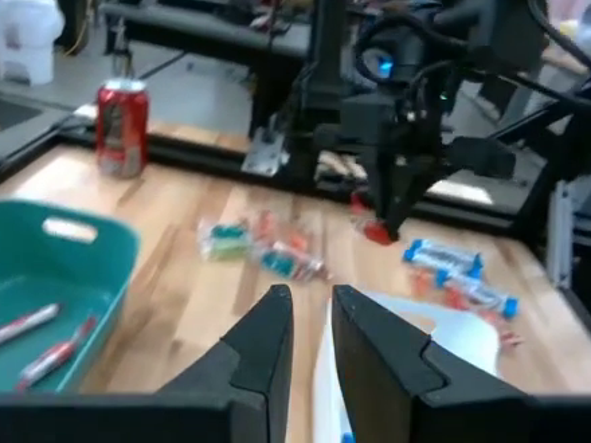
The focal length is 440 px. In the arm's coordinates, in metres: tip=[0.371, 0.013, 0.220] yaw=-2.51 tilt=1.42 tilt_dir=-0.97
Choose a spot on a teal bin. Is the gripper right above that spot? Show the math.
Teal bin: pixel (20, 255)
Spot straight below the gripper: below the picture
Offset right in the picture ≈ -0.208 m
Offset up in the picture ≈ 0.241 m
Picture right, in the arm's axes = (cos(yaw), sin(yaw)) = (cos(-2.51), sin(-2.51)) = (-0.807, -0.590)
Picture up, in the arm's axes = (-sin(yaw), cos(yaw)) = (0.590, -0.807)
Move = offset right × picture right + offset up × picture up = -0.208 × (-0.807, -0.590) + 0.241 × (0.590, -0.807) = (0.310, -0.072) m
Target = tip + move = (0.371, 0.013) + (0.310, -0.072) = (0.681, -0.059) m
Length of the move = √(0.310² + (-0.072)²) = 0.318 m
Lined up (within 0.02 m)? 0.318 ≥ 0.02, so no
